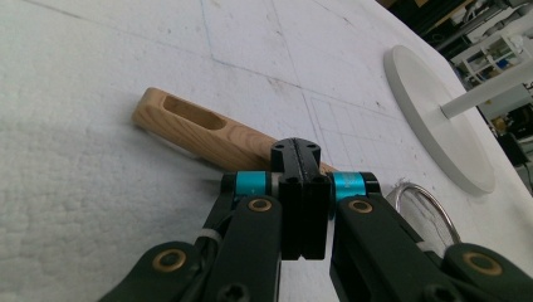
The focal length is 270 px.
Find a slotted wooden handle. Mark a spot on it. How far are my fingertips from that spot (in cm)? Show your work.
Where the fingertips would meet: at (289, 168), depth ≈ 11.4 cm
Slotted wooden handle: at (231, 145), depth ≈ 9.2 cm
Ahead = object depth − fingertip depth = 9.2 − 11.4 = -2.2 cm
Right of the fingertips ≈ -2.1 cm
Down from the fingertips ≈ -0.9 cm
Distance = √(ahead² + right² + down²) = √((-2.2)² + (-2.1)² + (-0.9)²) = 3.2 cm
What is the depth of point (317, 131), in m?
0.168
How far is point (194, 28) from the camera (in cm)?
14.2
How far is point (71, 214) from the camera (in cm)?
7.5
